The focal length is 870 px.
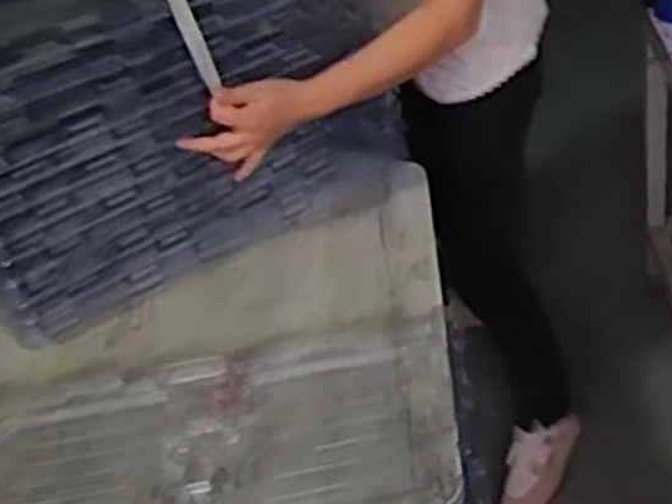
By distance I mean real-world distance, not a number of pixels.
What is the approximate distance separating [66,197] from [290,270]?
24.6 cm

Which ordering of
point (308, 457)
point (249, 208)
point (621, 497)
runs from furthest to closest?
point (621, 497) > point (249, 208) > point (308, 457)

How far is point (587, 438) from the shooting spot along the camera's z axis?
4.750ft

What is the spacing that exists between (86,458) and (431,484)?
338mm

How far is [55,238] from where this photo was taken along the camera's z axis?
98.1 centimetres

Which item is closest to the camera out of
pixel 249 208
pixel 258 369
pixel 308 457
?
pixel 308 457

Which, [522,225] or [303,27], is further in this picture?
[522,225]

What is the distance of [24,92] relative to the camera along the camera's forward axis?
89.4 centimetres

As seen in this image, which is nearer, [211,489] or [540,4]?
[211,489]

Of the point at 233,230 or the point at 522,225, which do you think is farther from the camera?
the point at 522,225

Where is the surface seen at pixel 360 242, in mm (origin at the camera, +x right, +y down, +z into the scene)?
(33, -12, 1072)

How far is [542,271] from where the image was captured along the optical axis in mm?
1464

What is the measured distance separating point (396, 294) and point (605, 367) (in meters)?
0.646

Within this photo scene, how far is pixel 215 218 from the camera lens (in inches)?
42.32

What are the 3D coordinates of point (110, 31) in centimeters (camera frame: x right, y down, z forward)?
(-20.9, -21.3, 91.8)

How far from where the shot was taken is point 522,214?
144.7 cm

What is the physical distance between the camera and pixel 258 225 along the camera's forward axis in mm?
1109

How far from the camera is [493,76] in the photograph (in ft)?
3.926

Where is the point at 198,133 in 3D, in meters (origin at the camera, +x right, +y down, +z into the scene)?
(-0.139, -0.126, 0.988)

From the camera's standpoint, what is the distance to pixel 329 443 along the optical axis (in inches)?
33.93

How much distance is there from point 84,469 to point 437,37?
23.26 inches

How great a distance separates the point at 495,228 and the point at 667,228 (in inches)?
17.37

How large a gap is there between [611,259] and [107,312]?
0.900m
